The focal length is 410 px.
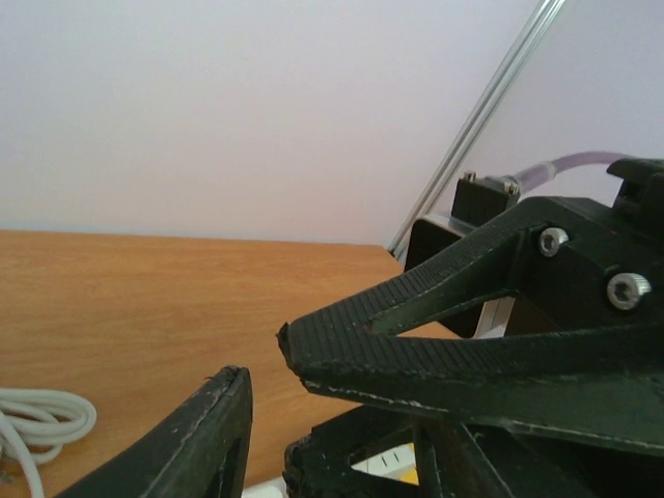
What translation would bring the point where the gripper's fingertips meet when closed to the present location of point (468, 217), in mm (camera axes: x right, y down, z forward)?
(56, -45, 70)

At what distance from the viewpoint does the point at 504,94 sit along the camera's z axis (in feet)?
2.584

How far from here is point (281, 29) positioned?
1.702 ft

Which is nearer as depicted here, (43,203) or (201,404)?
(201,404)

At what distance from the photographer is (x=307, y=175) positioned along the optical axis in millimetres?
700

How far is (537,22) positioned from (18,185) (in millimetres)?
856

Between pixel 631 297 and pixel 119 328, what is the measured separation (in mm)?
488

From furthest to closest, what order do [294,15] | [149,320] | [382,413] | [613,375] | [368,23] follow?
[368,23] → [294,15] → [149,320] → [382,413] → [613,375]

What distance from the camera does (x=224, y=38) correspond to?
1.615ft

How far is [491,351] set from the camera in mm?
69

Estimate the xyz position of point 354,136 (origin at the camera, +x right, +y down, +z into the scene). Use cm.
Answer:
(4.4, -18.8, 69.7)

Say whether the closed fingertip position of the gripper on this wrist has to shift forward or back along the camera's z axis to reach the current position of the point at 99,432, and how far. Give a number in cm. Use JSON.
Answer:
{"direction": "forward", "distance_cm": 26.4}

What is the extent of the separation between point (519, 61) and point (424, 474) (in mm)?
850

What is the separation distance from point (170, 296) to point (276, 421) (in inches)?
8.43

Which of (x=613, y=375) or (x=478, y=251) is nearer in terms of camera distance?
(x=613, y=375)

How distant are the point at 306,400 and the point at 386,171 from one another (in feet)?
1.550

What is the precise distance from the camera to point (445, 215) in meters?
0.172

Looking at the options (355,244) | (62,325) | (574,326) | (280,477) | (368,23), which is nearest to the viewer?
(574,326)

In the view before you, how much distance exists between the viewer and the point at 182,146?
553mm

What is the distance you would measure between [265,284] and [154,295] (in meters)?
0.170

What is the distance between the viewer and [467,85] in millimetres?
757

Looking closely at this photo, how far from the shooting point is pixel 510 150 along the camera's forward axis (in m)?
0.777

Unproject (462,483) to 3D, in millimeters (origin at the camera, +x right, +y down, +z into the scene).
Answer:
(21, 38, 65)

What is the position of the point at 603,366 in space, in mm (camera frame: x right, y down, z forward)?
(42, 18, 62)

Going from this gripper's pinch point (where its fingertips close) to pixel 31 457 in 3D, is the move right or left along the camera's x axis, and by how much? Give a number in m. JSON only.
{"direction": "left", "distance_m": 0.227}

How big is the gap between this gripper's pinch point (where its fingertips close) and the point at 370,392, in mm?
27
